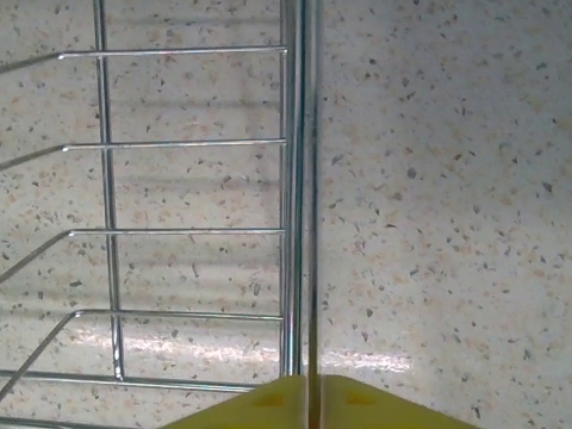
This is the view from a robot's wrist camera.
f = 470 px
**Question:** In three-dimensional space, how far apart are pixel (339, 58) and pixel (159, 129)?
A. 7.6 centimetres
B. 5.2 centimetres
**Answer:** A. 7.6 centimetres

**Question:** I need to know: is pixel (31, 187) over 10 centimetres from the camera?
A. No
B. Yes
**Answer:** B. Yes

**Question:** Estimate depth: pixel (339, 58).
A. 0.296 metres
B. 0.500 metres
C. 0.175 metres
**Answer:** C. 0.175 metres

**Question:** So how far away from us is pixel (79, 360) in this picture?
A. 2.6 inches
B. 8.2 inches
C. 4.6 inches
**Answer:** B. 8.2 inches

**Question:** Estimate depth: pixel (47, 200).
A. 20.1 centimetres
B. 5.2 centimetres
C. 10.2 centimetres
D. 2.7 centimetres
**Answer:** A. 20.1 centimetres

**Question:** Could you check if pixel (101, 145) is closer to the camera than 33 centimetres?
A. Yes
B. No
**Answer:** A. Yes

